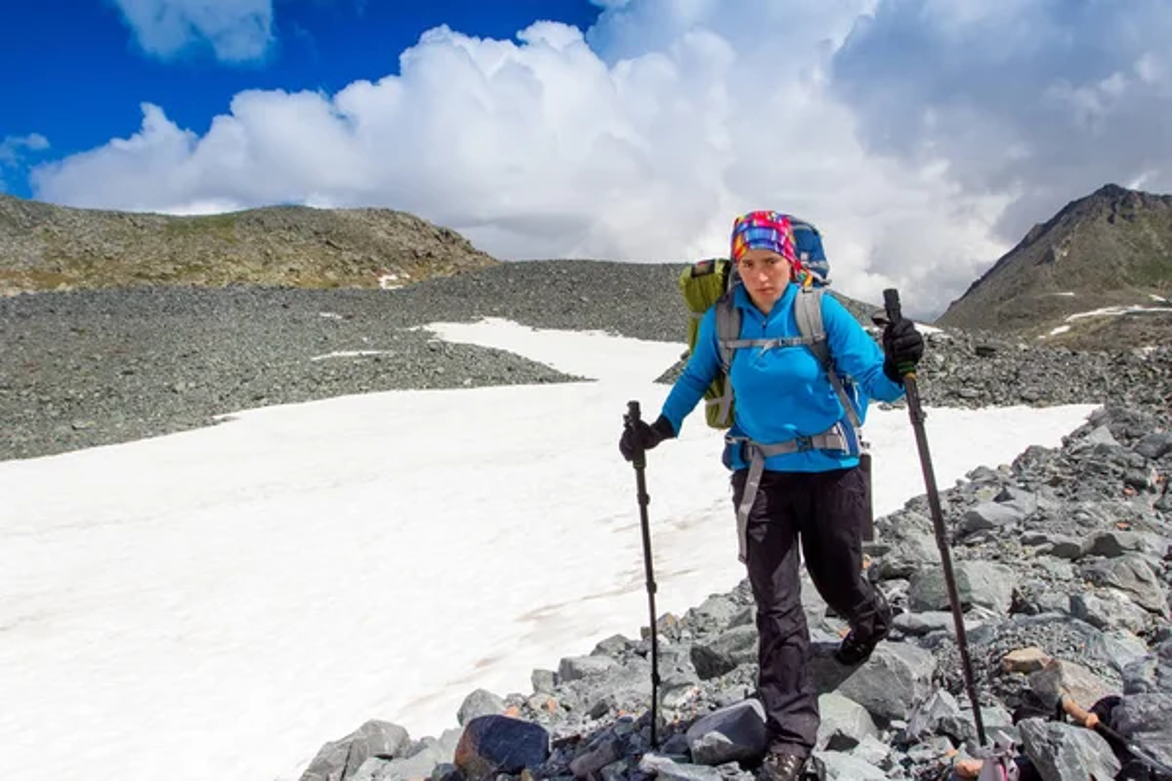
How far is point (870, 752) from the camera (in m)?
4.023
